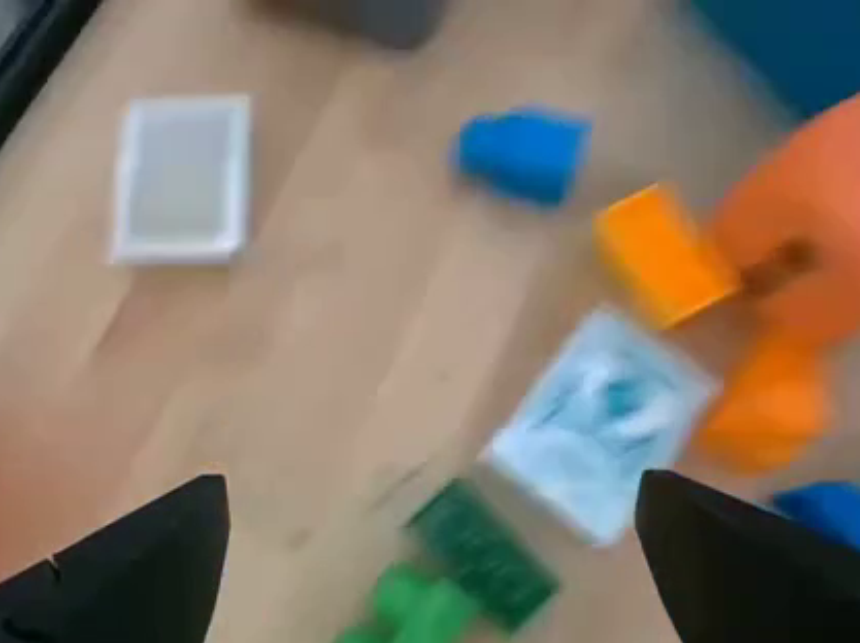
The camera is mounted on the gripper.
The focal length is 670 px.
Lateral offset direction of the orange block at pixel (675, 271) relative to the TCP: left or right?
Right

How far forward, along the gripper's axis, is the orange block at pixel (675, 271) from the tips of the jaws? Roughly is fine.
0.22 m

